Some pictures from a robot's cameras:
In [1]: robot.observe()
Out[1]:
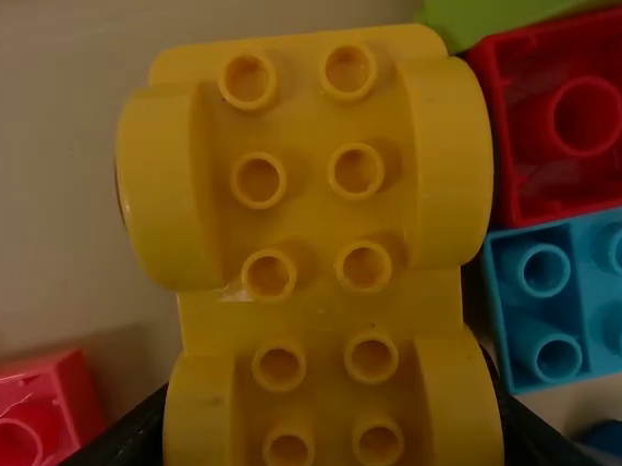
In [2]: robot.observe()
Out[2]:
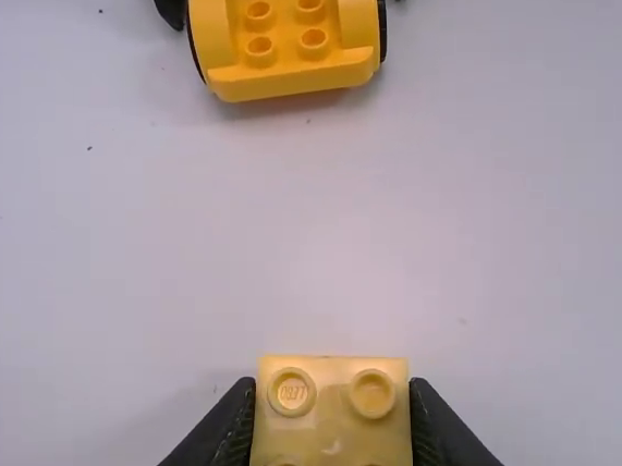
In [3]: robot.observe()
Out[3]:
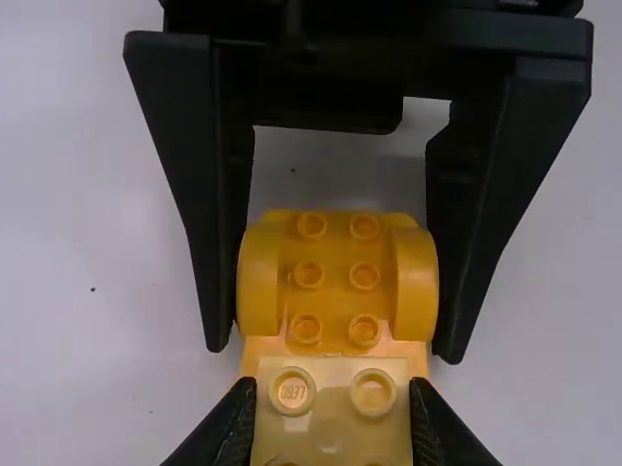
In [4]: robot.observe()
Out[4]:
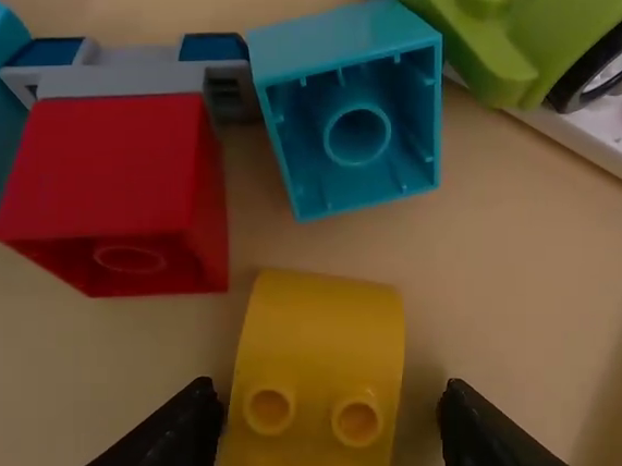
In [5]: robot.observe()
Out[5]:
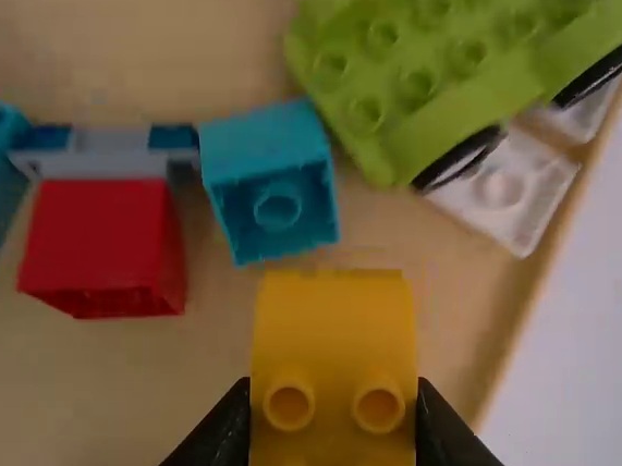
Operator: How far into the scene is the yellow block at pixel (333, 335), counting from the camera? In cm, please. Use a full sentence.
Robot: Seen from the camera, the yellow block at pixel (333, 335) lies at a depth of 8.3 cm.
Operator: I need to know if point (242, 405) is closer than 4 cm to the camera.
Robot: no
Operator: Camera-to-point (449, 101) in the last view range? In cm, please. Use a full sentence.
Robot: Relative to the camera, point (449, 101) in the last view sits at a depth of 9.7 cm.
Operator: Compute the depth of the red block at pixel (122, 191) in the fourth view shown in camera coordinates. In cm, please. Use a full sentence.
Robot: From the lens, the red block at pixel (122, 191) in the fourth view shown is about 6.8 cm away.
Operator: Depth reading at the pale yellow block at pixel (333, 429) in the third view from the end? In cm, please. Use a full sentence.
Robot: By my estimate, the pale yellow block at pixel (333, 429) in the third view from the end is 8.8 cm from the camera.
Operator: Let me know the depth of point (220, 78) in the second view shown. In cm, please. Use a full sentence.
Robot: The camera sees point (220, 78) in the second view shown at a depth of 13.1 cm.
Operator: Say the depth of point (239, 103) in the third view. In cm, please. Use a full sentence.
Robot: Point (239, 103) in the third view sits 11.4 cm from the camera.
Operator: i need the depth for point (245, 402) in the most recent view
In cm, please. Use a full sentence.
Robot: The range from the camera to point (245, 402) in the most recent view is 7.9 cm.
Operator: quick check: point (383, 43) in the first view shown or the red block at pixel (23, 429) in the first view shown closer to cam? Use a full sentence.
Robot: Comparing point (383, 43) in the first view shown with the red block at pixel (23, 429) in the first view shown, the nearer to the camera is point (383, 43) in the first view shown.
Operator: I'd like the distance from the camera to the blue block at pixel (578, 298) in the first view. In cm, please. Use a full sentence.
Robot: Seen from the camera, the blue block at pixel (578, 298) in the first view lies at a depth of 8.0 cm.
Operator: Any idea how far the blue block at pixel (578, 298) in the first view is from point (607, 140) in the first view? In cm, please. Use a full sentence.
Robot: The blue block at pixel (578, 298) in the first view and point (607, 140) in the first view are 3.0 cm apart.
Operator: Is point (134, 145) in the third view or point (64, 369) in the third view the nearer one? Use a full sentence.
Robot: In the depth comparison of point (134, 145) in the third view and point (64, 369) in the third view, the closer one is point (64, 369) in the third view.
